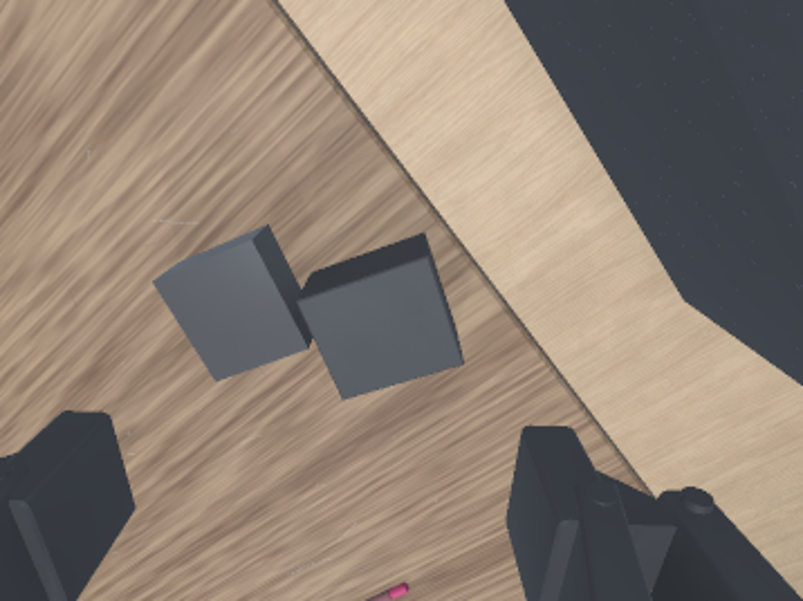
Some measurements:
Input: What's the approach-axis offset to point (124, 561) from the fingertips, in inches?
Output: Roughly 7 in
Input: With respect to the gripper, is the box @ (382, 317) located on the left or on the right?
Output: Right
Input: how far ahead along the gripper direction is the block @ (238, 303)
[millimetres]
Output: Roughly 131 mm
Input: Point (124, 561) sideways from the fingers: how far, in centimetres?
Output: Left by 18 cm
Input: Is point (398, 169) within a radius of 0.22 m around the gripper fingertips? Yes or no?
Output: Yes
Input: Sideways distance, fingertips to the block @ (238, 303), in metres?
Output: Left by 0.06 m
